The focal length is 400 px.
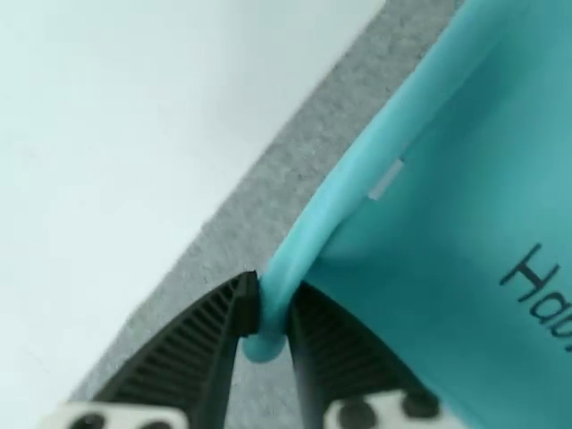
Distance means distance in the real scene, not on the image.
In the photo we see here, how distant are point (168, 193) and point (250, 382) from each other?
16.6 cm

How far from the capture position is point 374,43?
1.043 feet

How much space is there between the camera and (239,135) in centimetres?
33.9

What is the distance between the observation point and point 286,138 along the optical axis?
33.8 cm

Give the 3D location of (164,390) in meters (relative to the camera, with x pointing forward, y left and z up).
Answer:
(0.082, 0.024, -0.035)

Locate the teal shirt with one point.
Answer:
(447, 206)

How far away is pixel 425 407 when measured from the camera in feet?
0.25

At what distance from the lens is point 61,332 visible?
14.50 inches

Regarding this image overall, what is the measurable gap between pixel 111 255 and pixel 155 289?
0.05m

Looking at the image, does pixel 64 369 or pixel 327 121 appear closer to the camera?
pixel 327 121

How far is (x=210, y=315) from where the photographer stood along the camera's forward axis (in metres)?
0.11

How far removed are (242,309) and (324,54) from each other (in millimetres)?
269

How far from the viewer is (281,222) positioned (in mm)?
314

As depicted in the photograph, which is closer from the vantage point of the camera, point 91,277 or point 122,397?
point 122,397

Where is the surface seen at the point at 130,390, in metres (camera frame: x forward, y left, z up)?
(0.082, 0.031, -0.035)

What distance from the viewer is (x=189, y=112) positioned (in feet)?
1.09

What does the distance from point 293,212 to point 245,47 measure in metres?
0.14

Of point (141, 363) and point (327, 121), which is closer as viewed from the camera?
point (141, 363)
